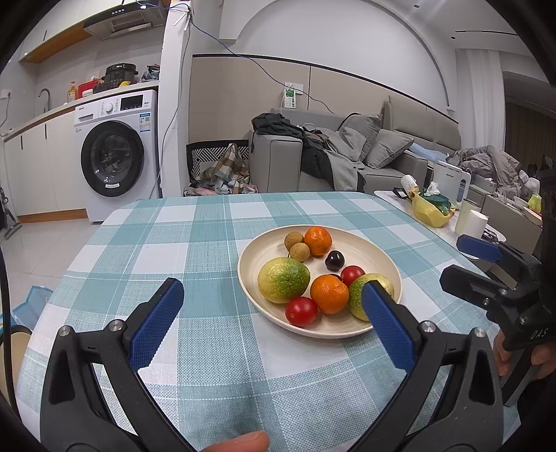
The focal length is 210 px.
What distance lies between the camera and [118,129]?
3.079 feet

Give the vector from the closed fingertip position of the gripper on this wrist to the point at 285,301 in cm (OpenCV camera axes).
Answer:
(1.3, 4.6, 6.3)

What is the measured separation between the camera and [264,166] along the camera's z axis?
1.219 metres

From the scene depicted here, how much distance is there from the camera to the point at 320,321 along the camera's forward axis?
192 millimetres

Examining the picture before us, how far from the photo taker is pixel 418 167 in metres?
1.412

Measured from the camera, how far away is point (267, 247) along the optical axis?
0.973ft

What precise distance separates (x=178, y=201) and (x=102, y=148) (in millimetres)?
1174

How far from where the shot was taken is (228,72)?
1457 mm

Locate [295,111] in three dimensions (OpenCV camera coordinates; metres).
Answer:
(0.195, -0.903, 1.654)

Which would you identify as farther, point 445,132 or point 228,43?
point 445,132

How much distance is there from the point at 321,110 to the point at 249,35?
977 millimetres

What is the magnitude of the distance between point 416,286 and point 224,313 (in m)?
0.253

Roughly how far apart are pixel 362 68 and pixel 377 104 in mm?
433

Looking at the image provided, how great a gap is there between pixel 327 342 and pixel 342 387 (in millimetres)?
50

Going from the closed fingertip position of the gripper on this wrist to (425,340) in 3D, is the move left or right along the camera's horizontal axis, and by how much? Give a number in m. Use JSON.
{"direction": "right", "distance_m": 0.058}

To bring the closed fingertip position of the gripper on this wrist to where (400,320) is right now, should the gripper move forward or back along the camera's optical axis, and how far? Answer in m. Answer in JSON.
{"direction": "back", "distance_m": 0.061}

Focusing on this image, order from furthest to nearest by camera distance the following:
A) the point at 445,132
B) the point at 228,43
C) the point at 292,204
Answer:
the point at 445,132, the point at 228,43, the point at 292,204

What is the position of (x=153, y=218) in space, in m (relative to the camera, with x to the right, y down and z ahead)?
(-0.235, 0.001, 0.375)

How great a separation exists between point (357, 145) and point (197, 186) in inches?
50.90

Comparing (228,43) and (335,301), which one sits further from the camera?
(228,43)

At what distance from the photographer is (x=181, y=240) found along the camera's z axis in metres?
0.316

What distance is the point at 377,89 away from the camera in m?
1.790

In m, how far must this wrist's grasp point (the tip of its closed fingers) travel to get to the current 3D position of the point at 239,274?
0.095

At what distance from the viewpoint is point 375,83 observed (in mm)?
1761

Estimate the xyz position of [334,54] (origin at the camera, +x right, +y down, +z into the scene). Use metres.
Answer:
(0.602, -1.583, 1.566)

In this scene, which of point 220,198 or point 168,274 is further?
point 220,198

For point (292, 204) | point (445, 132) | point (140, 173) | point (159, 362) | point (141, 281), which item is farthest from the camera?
point (445, 132)
